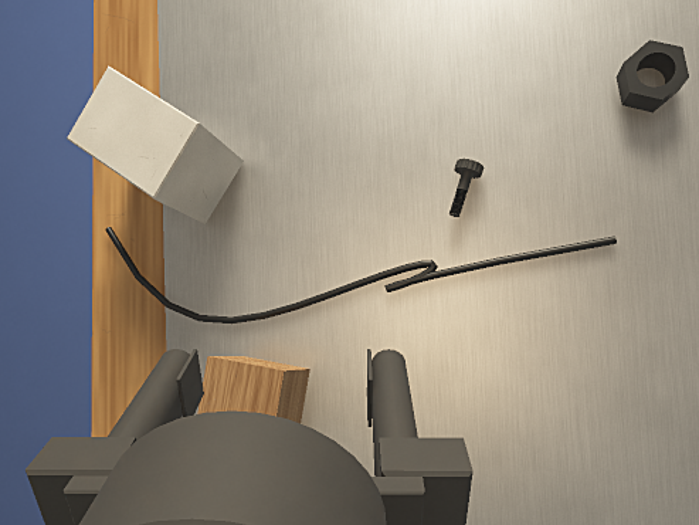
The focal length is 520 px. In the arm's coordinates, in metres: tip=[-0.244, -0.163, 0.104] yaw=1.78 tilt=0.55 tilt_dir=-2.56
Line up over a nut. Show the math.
Nut: at (655, 60)
Where the gripper would land: (345, 366)
Offset right in the picture ≈ 0.155 m
Offset up in the picture ≈ 0.148 m
Picture right, in the arm's axes = (cos(yaw), sin(yaw)) = (cos(1.78), sin(1.78)) = (-0.208, 0.978)
Picture up, in the arm's axes = (-sin(yaw), cos(yaw)) = (-0.978, -0.208)
Move = offset right × picture right + offset up × picture up = 0.155 × (-0.208, 0.978) + 0.148 × (-0.978, -0.208) = (-0.177, 0.121) m
New position = tip + move = (-0.244, -0.163) + (-0.177, 0.121) = (-0.421, -0.042) m
Distance to move = √((-0.177)² + 0.121²) = 0.214 m
Already lined up (within 0.02 m)? 0.214 ≥ 0.02, so no
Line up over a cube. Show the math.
Cube: at (254, 386)
Where the gripper would land: (345, 366)
Offset right in the picture ≈ -0.035 m
Offset up in the picture ≈ -0.009 m
Picture right, in the arm's axes = (cos(yaw), sin(yaw)) = (cos(1.78), sin(1.78)) = (-0.208, 0.978)
Picture up, in the arm's axes = (-sin(yaw), cos(yaw)) = (-0.978, -0.208)
Move = offset right × picture right + offset up × picture up = -0.035 × (-0.208, 0.978) + (-0.009) × (-0.978, -0.208) = (0.016, -0.032) m
New position = tip + move = (-0.244, -0.163) + (0.016, -0.032) = (-0.228, -0.195) m
Distance to move = √(0.016² + (-0.032)²) = 0.036 m
Already lined up (within 0.02 m)? 0.036 ≥ 0.02, so no
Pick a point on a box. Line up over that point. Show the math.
Box: at (155, 146)
Where the gripper would land: (345, 366)
Offset right in the picture ≈ -0.084 m
Offset up in the picture ≈ 0.109 m
Picture right, in the arm's axes = (cos(yaw), sin(yaw)) = (cos(1.78), sin(1.78)) = (-0.208, 0.978)
Picture up, in the arm's axes = (-sin(yaw), cos(yaw)) = (-0.978, -0.208)
Move = offset right × picture right + offset up × picture up = -0.084 × (-0.208, 0.978) + 0.109 × (-0.978, -0.208) = (-0.089, -0.105) m
New position = tip + move = (-0.244, -0.163) + (-0.089, -0.105) = (-0.333, -0.268) m
Distance to move = √((-0.089)² + (-0.105)²) = 0.138 m
Already lined up (within 0.02 m)? 0.138 ≥ 0.02, so no
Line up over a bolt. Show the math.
Bolt: at (464, 183)
Where the gripper would land: (345, 366)
Offset right in the picture ≈ 0.065 m
Offset up in the picture ≈ 0.094 m
Picture right, in the arm's axes = (cos(yaw), sin(yaw)) = (cos(1.78), sin(1.78)) = (-0.208, 0.978)
Picture up, in the arm's axes = (-sin(yaw), cos(yaw)) = (-0.978, -0.208)
Move = offset right × picture right + offset up × picture up = 0.065 × (-0.208, 0.978) + 0.094 × (-0.978, -0.208) = (-0.105, 0.044) m
New position = tip + move = (-0.244, -0.163) + (-0.105, 0.044) = (-0.349, -0.119) m
Distance to move = √((-0.105)² + 0.044²) = 0.114 m
Already lined up (within 0.02 m)? 0.114 ≥ 0.02, so no
